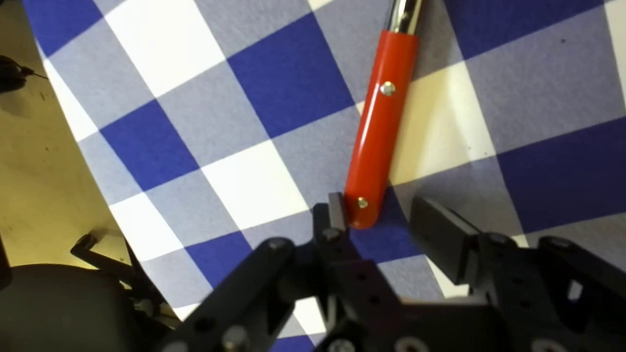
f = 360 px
**Question:** What's the depth of the red-handled metal spoon at (382, 122) in this frame?
**Answer:** 148 mm

**Question:** Camera-wise, the spot at pixel (391, 15) or the spot at pixel (353, 104), which is closer?
**Answer:** the spot at pixel (391, 15)

**Question:** How much distance separates the camera from the spot at pixel (513, 85)?
**Answer:** 139 mm

